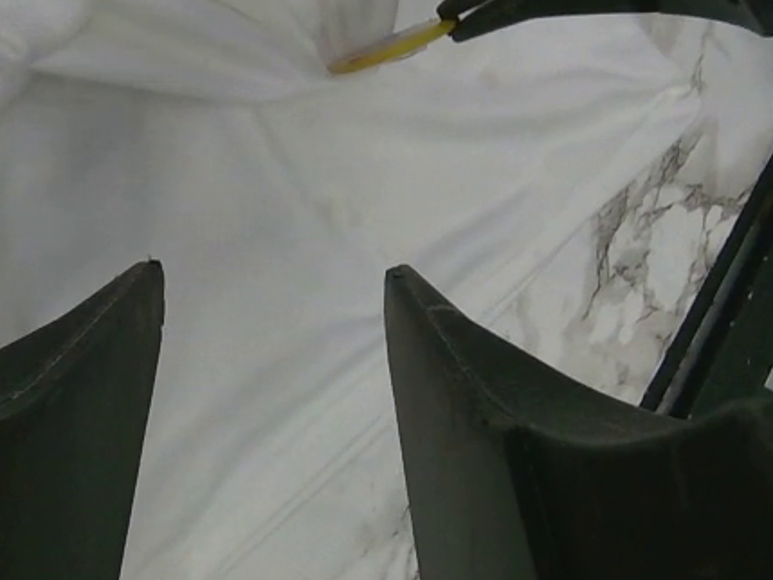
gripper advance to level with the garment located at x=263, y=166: 88mm
